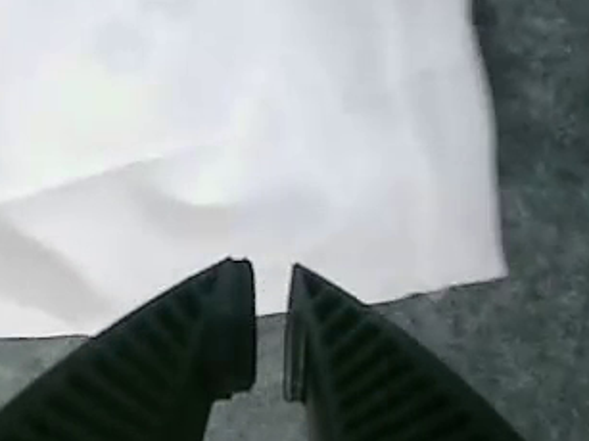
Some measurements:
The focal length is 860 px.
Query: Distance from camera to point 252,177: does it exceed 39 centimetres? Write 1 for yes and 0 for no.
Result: 0
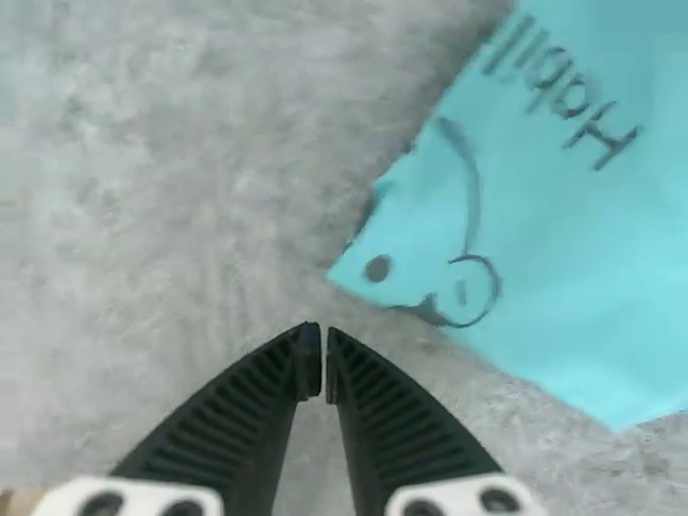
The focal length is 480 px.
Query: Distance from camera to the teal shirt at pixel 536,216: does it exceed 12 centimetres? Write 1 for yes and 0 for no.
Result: 1
